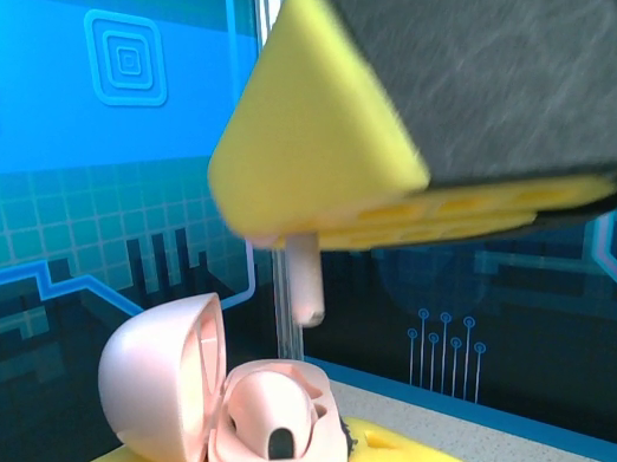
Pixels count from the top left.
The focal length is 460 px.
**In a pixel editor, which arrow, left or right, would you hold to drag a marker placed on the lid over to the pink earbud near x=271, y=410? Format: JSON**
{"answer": "right"}

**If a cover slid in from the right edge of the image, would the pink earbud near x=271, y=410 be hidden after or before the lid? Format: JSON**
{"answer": "before"}

